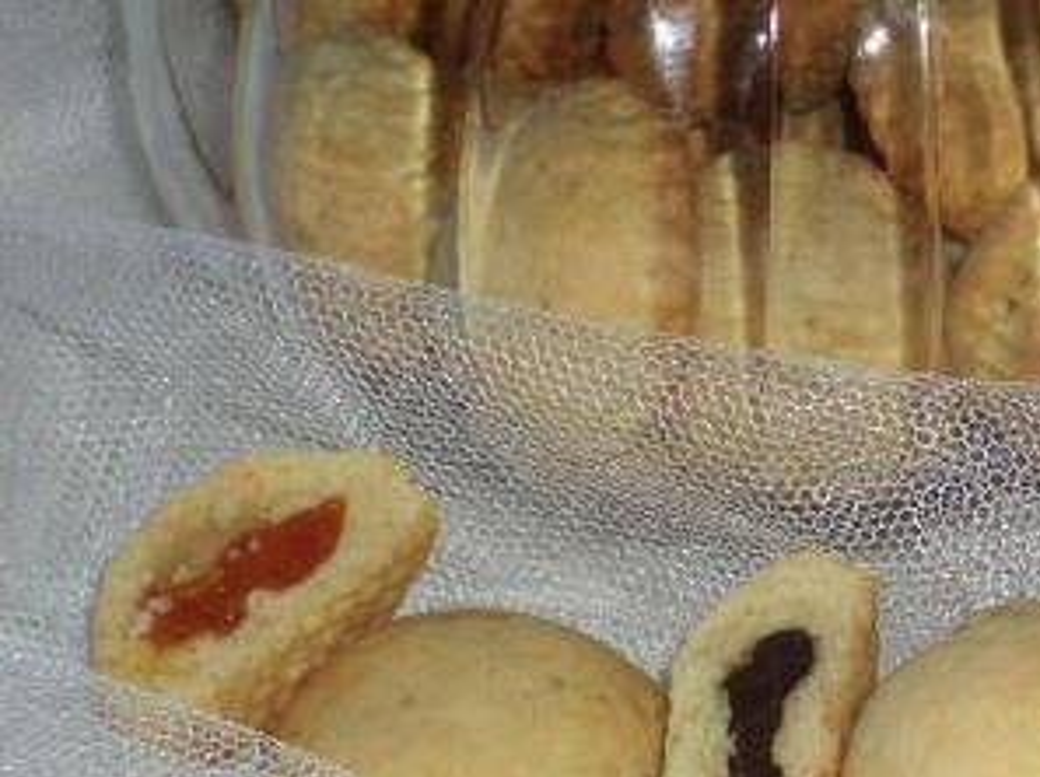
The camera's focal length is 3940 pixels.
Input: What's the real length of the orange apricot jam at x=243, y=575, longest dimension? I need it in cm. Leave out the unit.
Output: 3.2
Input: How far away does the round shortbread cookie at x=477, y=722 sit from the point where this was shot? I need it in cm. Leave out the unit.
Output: 51.4
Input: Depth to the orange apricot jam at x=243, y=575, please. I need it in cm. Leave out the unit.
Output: 53.6
